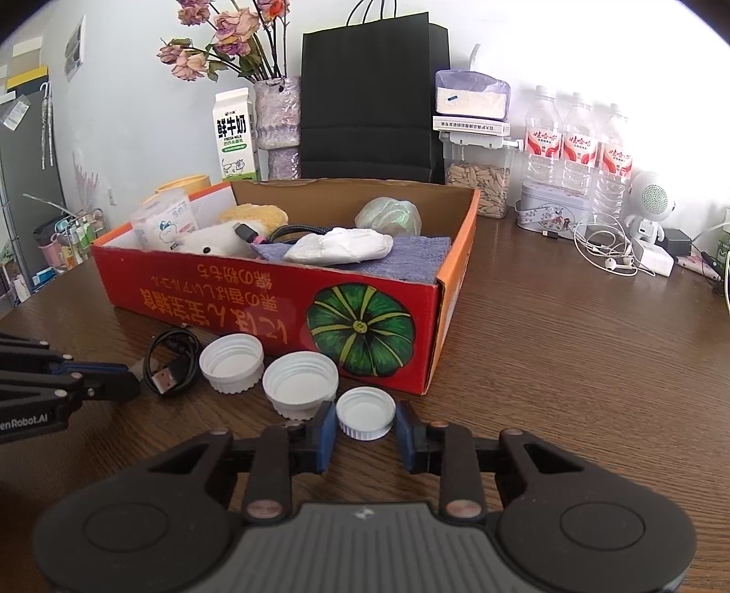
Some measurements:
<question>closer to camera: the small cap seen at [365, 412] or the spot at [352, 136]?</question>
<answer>The small cap seen at [365, 412]</answer>
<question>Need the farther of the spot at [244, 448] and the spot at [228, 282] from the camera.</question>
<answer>The spot at [228, 282]</answer>
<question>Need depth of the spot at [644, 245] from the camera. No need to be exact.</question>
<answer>34 cm</answer>
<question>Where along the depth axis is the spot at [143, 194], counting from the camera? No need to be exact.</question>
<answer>108 cm</answer>
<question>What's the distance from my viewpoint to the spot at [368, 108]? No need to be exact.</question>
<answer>46 cm</answer>
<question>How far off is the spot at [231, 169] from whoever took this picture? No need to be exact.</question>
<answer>58 cm</answer>
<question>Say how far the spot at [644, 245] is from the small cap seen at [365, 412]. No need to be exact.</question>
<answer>45 cm</answer>
